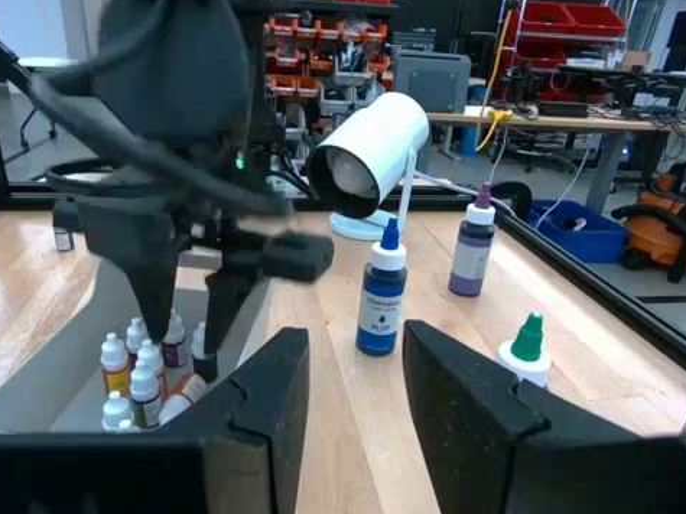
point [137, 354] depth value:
30 centimeters.
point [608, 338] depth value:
43 centimeters.
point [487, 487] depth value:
7 centimeters.
